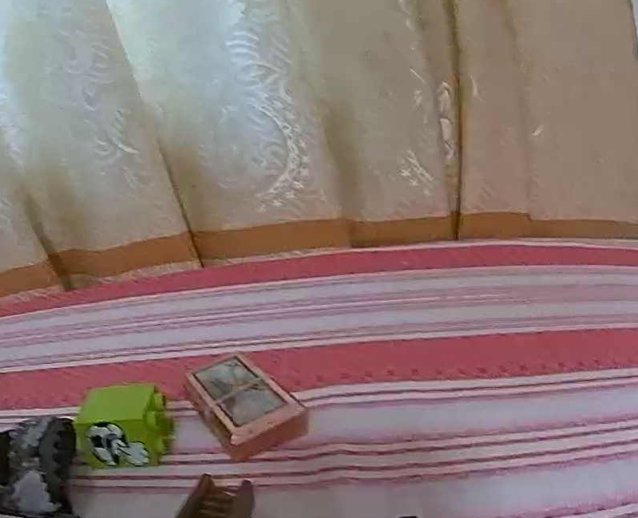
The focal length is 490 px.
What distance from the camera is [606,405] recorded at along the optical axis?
234mm

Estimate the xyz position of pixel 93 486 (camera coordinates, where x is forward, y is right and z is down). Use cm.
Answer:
(20.1, -11.0, 10.8)

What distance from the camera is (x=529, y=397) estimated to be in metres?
0.248

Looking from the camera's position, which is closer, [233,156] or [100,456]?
[100,456]

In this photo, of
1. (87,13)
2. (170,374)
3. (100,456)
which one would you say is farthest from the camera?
(87,13)

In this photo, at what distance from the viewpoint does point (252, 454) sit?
0.218 m

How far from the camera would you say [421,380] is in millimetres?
270

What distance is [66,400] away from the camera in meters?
0.279

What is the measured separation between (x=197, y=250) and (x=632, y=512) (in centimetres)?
43.7

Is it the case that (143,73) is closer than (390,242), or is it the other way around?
(143,73)

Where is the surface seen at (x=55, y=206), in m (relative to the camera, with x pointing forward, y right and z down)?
(0.461, -0.268, -0.069)

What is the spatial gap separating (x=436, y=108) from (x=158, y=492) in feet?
1.314

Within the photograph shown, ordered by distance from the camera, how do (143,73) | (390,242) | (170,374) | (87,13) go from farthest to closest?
(390,242) → (143,73) → (87,13) → (170,374)

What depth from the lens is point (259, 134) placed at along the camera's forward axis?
0.444 meters

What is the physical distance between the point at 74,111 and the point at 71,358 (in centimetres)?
23.5

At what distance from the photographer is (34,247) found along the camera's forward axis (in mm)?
457

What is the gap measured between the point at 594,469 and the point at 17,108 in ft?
1.841

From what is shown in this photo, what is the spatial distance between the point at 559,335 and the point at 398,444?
162mm

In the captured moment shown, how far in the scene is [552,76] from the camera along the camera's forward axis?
0.428 meters

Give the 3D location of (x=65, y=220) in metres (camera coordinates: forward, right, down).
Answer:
(0.464, -0.257, -0.052)

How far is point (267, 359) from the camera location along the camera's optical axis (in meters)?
0.305

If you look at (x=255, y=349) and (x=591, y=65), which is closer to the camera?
(x=255, y=349)

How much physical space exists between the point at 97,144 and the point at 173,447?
313 mm
